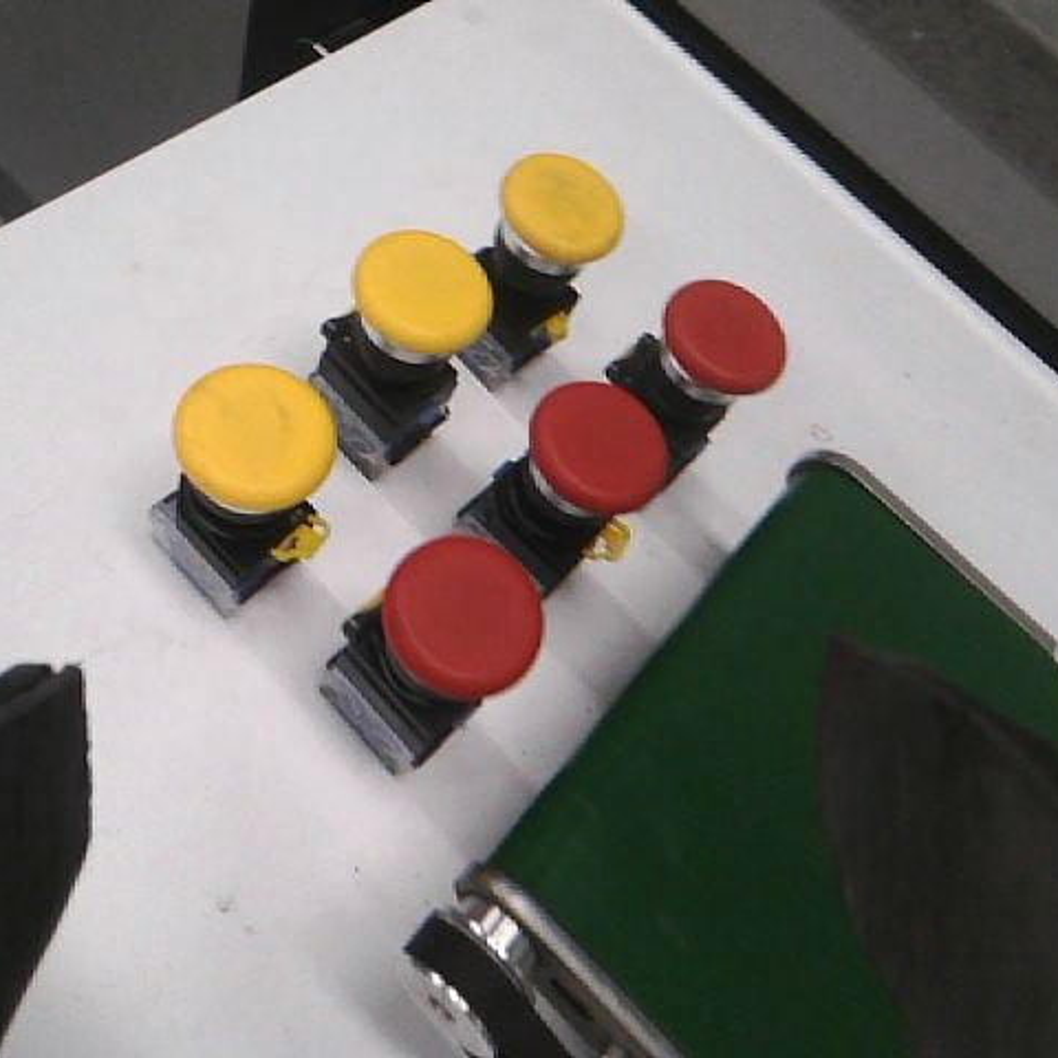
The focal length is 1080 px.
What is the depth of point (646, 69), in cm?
46.5
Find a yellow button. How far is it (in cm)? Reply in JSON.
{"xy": [254, 428], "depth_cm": 25.1}
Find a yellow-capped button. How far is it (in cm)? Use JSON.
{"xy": [563, 203], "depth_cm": 31.1}
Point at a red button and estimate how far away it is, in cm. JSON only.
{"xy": [463, 618], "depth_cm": 24.4}
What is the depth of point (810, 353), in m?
0.415
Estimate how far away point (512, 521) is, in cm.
30.5
